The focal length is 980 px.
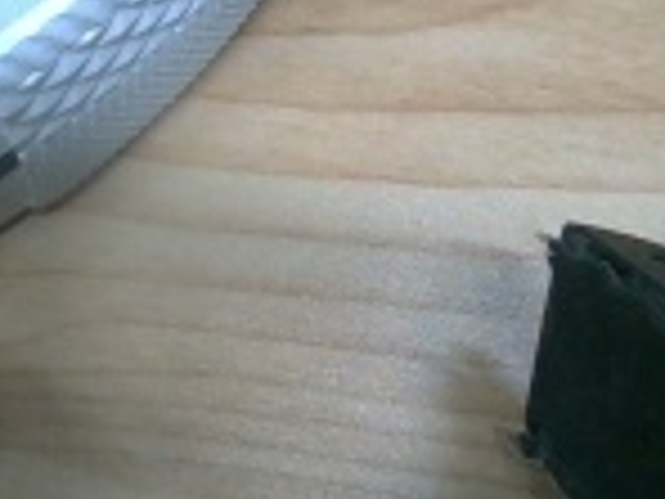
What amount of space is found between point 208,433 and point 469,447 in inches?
1.13

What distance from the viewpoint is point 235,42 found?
0.13 m

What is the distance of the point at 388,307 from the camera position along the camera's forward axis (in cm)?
11.8

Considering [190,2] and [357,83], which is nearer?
[190,2]

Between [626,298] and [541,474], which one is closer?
[626,298]

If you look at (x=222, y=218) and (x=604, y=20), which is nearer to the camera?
(x=222, y=218)

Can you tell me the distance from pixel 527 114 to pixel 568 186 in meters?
0.01

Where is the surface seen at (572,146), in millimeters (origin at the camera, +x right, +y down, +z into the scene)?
(29, -13, 134)

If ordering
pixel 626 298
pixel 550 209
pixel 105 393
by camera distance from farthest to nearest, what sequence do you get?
1. pixel 550 209
2. pixel 105 393
3. pixel 626 298

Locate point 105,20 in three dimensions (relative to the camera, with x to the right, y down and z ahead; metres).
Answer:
(-0.023, -0.024, 0.098)

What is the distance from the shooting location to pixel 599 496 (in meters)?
0.09

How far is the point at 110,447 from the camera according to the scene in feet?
0.34

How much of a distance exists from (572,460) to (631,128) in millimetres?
58

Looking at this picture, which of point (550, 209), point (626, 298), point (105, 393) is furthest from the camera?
point (550, 209)

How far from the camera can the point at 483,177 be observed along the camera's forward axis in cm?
12.9

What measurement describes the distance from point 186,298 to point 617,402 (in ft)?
0.16

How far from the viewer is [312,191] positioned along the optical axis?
0.12 meters

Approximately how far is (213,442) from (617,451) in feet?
0.13

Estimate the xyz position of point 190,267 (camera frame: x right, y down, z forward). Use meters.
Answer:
(-0.017, 0.002, 0.115)

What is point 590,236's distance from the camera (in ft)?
0.31

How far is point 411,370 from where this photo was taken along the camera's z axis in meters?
0.12

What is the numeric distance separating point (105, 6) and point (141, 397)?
4.2 centimetres

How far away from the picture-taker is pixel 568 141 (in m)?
0.13
